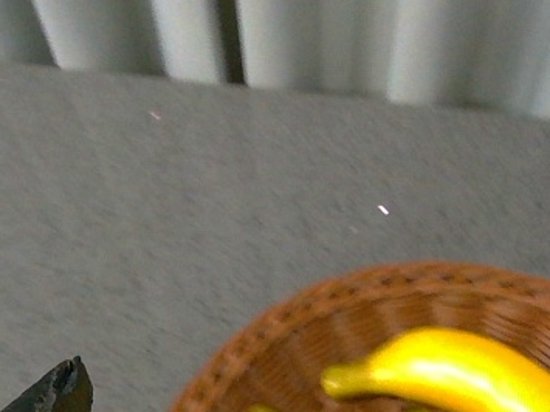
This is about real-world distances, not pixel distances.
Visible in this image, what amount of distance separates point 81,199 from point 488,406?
30.2cm

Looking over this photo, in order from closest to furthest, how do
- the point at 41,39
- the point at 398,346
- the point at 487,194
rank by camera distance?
the point at 398,346 < the point at 487,194 < the point at 41,39

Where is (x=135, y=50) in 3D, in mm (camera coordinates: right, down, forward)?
(-123, -137, 551)

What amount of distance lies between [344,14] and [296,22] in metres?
0.037

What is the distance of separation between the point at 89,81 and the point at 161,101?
0.243 feet

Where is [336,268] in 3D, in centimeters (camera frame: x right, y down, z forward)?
(3.9, 3.9, 38.5)

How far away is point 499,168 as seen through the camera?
437 millimetres

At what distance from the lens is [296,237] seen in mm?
405

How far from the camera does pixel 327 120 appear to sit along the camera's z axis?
48.7 centimetres

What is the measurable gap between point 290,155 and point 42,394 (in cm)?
38.2

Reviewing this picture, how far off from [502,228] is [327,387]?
0.170 m

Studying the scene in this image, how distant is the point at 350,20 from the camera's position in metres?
0.477

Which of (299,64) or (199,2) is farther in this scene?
(299,64)

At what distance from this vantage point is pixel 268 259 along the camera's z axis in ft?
1.292

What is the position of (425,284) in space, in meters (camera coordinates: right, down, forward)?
(0.072, 0.038, 0.297)

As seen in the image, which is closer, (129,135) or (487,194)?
(487,194)

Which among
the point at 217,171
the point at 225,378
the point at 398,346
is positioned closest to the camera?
the point at 225,378

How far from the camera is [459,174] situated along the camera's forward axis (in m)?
0.436

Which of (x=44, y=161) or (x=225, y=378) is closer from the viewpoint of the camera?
(x=225, y=378)

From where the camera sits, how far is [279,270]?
15.25 inches

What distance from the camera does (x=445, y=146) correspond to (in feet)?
1.503

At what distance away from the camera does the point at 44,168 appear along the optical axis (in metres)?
0.464

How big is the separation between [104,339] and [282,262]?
11.8cm
